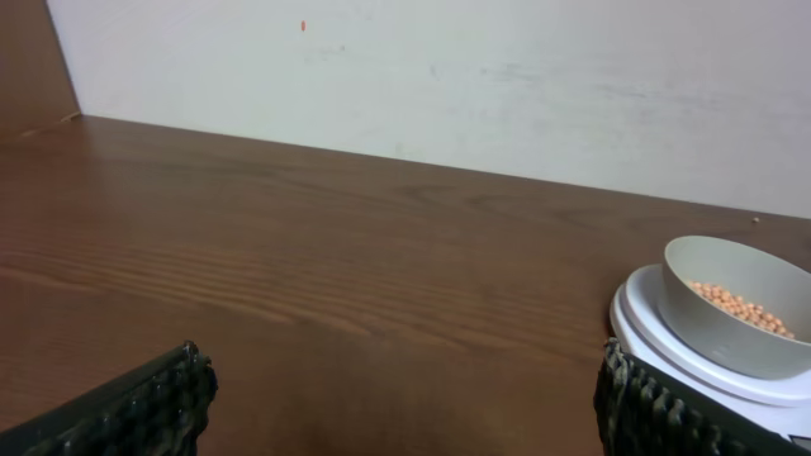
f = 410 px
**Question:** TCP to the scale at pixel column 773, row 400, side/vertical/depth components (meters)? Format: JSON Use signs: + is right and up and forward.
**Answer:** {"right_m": 0.242, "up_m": -0.150, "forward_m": 0.123}

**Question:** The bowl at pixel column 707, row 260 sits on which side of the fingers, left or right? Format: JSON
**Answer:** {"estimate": "right"}

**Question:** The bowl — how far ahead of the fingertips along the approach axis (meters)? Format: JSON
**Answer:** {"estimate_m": 0.222}

